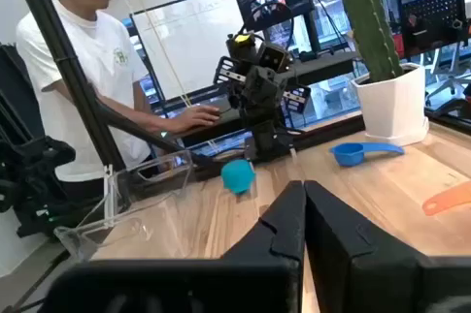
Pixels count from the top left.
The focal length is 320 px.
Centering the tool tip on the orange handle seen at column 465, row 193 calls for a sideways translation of 0.201 metres to the right.
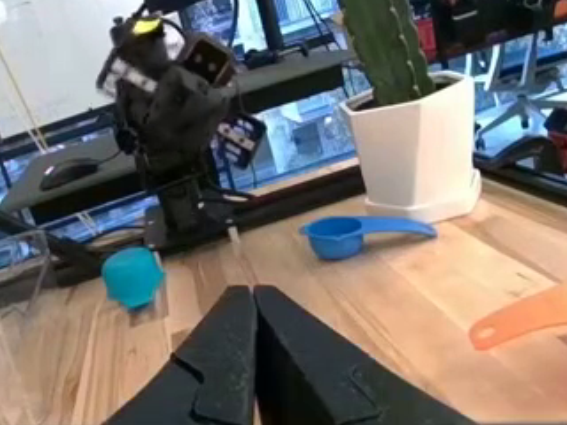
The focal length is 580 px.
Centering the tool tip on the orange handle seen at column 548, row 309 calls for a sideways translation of 0.201 metres to the right.
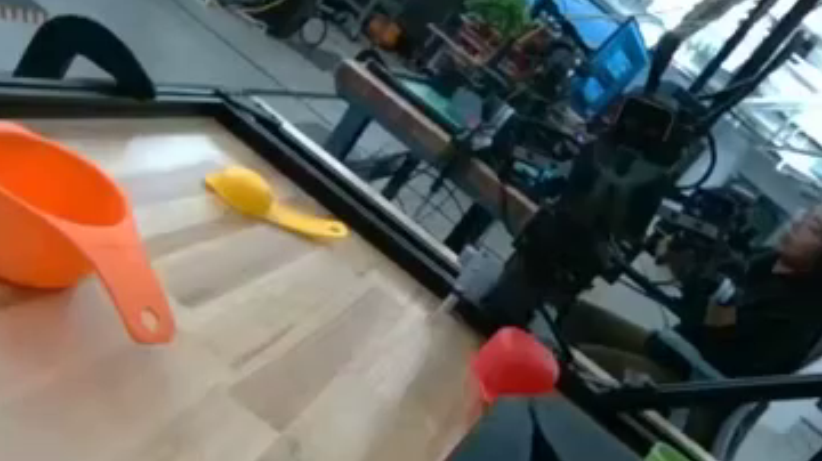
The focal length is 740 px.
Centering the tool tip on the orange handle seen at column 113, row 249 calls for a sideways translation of 0.182 metres to the left.
